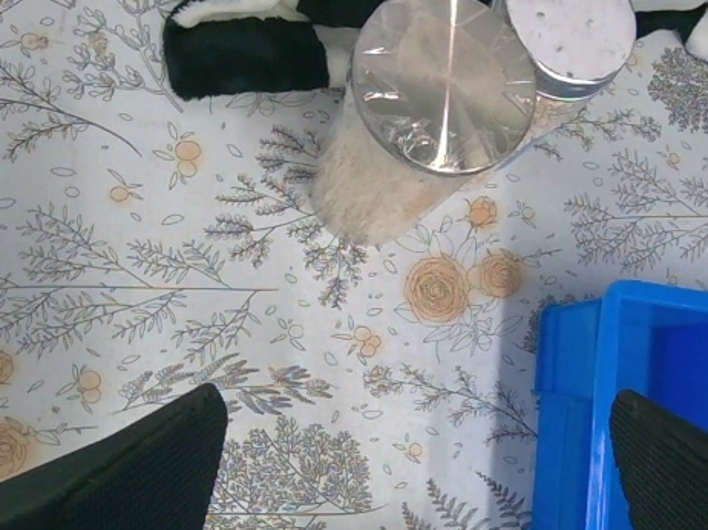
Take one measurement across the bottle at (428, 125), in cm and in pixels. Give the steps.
Actual span ≈ 6.1 cm
Edge pixels: (346, 99), (512, 152)
Span in the image = sqrt((512 - 346)^2 + (152 - 99)^2) = 174 px
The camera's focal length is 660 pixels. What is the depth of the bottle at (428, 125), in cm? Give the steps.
Distance = focal length * actual span / span in the image = 660 * 6.1 / 174 = 23.1 cm
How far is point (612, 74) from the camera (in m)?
0.26
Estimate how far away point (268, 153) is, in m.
0.37
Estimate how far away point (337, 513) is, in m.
0.36
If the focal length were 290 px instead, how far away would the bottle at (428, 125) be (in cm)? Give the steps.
Distance = focal length * actual span / span in the image = 290 * 6.1 / 174 = 10.2 cm
